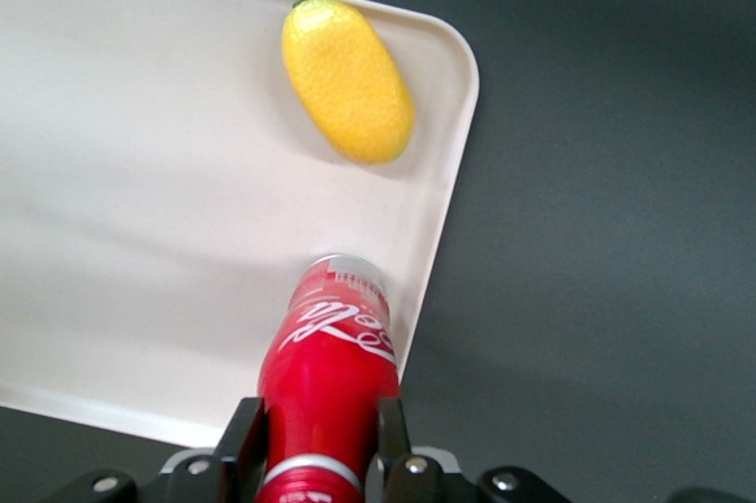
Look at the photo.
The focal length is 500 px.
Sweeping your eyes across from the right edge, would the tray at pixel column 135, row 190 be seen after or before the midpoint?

after

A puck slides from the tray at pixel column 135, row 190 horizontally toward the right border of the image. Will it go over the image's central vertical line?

yes

